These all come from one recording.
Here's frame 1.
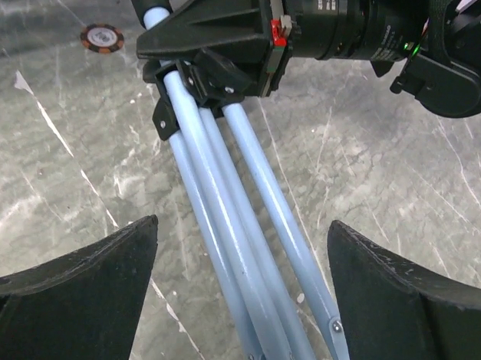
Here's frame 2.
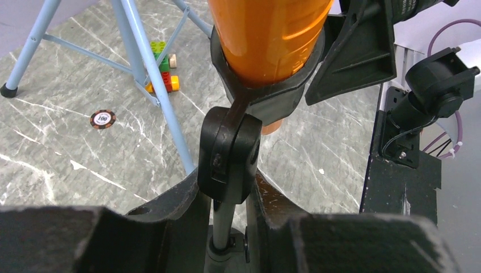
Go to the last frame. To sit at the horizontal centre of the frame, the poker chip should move right.
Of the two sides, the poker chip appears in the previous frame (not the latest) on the left.
